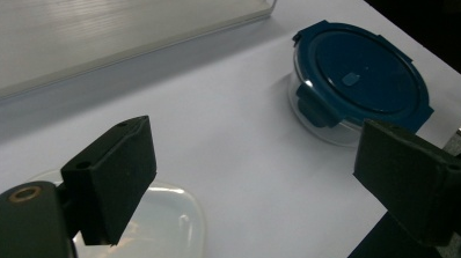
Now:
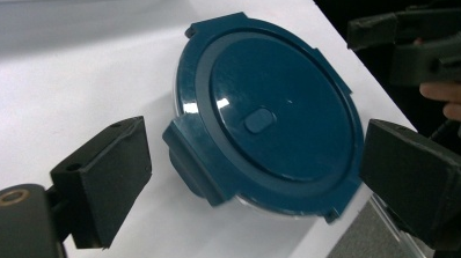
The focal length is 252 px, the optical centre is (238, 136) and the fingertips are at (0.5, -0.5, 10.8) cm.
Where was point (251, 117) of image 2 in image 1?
[345, 77]
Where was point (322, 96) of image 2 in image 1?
[389, 62]
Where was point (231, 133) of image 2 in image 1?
[335, 87]
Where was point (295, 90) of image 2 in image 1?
[369, 61]
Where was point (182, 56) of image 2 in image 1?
[297, 50]
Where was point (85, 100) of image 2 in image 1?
[233, 88]
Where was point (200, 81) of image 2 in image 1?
[311, 61]
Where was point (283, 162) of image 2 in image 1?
[371, 101]
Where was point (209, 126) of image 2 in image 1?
[322, 84]
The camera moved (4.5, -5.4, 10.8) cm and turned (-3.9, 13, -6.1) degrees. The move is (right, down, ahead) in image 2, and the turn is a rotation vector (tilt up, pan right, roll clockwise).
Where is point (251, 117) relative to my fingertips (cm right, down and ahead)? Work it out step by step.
In image 1: (345, 77)
Lens distortion: small
Corrected for the turn = (345, 77) rotated by (3.9, -13, 6.1) degrees = (290, 72)
Parallax in y = 72 - 117 = -45 px
Pixels from centre = 72 - 136 = -64 px
Depth = (focal length × move down - pixels from centre × move ahead) / parallax = (252 × (-5.4) - (-64) × 10.8) / (-45) = (-1360.8 - (-691.2)) / (-45) = -669.6 / (-45) = 14.9 cm
Right of the camera = (x - centre x) × depth / focal length = (251 - 238) × 14.9 / 252 = 0.8 cm
Down from the camera = (y - centre y) × depth / focal length = (117 - 136) × 14.9 / 252 = -1.1 cm
From the fingertips = (right, down, depth) - fingertips = (0.8, -1.1, 14.9) - (0.5, -0.5, 10.8) = (0.3, -0.6, 4.1) cm
Between the fingers? no
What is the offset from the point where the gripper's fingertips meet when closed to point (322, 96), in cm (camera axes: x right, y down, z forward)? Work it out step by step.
In image 1: (389, 62)
Lens distortion: small
Corrected for the turn = (389, 62) rotated by (3.9, -13, 6.1) degrees = (329, 64)
Parallax in y = 64 - 96 = -32 px
Pixels from centre = 64 - 136 = -72 px
Depth = (focal length × move down - pixels from centre × move ahead) / parallax = (252 × (-5.4) - (-72) × 10.8) / (-32) = (-1360.8 - (-777.6)) / (-32) = -583.2 / (-32) = 18.2 cm
Right of the camera = (x - centre x) × depth / focal length = (322 - 238) × 18.2 / 252 = 6.1 cm
Down from the camera = (y - centre y) × depth / focal length = (96 - 136) × 18.2 / 252 = -2.9 cm
From the fingertips = (right, down, depth) - fingertips = (6.1, -2.9, 18.2) - (0.5, -0.5, 10.8) = (5.6, -2.4, 7.4) cm
Between the fingers? no
